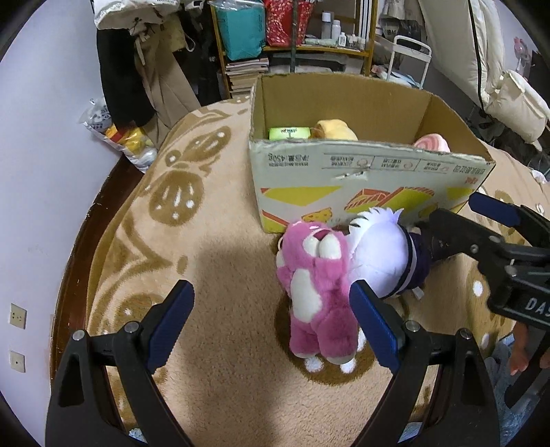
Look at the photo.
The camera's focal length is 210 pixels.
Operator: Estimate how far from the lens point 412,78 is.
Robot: 710mm
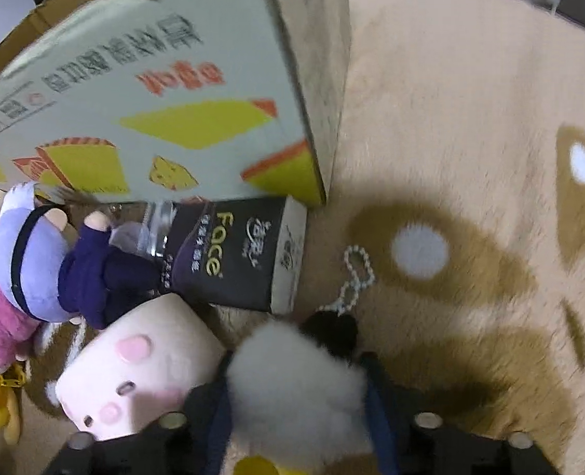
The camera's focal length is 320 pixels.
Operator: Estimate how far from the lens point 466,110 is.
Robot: 157mm
